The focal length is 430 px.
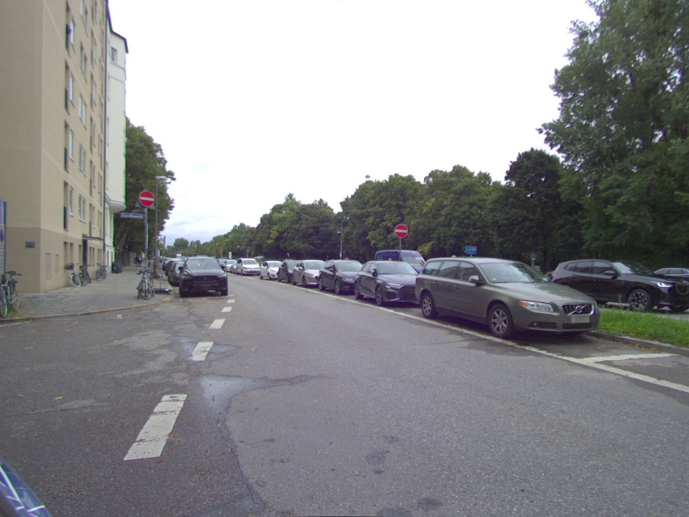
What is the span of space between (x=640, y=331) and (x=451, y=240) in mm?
54114

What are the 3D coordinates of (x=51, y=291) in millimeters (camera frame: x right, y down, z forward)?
(-10405, 1157, 15187)

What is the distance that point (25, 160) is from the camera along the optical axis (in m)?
15.9

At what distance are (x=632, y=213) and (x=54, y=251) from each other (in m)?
43.2

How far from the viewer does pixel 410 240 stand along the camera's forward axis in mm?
72764

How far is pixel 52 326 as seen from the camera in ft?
27.7

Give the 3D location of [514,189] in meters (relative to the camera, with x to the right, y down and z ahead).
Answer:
(19.79, -7.75, 50.03)

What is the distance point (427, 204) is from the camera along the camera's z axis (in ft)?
231

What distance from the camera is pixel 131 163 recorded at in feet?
159

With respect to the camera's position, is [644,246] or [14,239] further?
[644,246]

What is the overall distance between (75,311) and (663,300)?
1723 cm

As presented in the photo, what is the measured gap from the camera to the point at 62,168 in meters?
19.9

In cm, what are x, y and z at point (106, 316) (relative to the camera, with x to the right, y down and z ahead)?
(-577, 136, 1038)

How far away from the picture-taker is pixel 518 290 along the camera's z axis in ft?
25.3

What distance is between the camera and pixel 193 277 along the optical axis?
674 inches

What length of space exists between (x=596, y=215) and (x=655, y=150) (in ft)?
26.4

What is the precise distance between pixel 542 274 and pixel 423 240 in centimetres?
6132

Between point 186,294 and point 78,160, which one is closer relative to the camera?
point 186,294

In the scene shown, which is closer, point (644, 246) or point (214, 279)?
point (214, 279)

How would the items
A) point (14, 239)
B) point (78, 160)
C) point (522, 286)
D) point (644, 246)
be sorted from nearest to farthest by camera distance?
point (522, 286) < point (14, 239) < point (78, 160) < point (644, 246)

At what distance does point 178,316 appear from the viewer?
407 inches

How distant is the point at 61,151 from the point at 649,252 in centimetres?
4572

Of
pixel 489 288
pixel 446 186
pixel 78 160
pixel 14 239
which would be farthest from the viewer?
pixel 446 186
